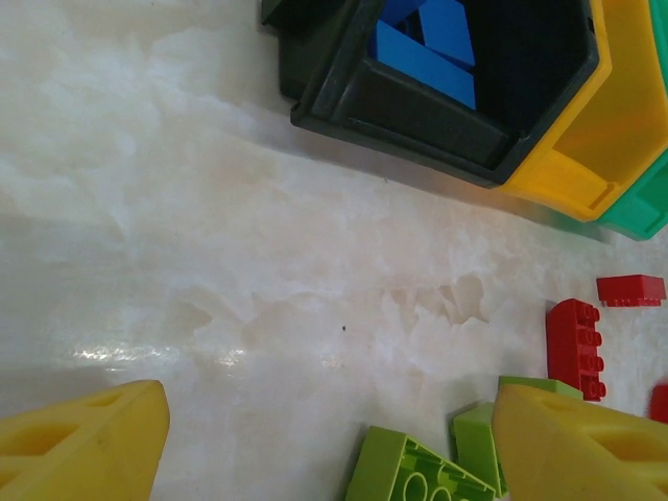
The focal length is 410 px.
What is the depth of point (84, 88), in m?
0.120
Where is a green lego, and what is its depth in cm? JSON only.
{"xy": [398, 469], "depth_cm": 15.0}
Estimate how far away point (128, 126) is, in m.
0.126
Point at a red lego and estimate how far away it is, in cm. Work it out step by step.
Position in the image: (576, 364)
Endpoints: (547, 352), (597, 348)
Size in pixels = sqrt((597 - 547)**2 + (352 - 348)**2) = 50 px
Real size ~ 3.4 cm
Distance = focal length * real size / size in pixels = 410 * 3.4 / 50 = 27.9 cm
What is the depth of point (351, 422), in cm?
16.1
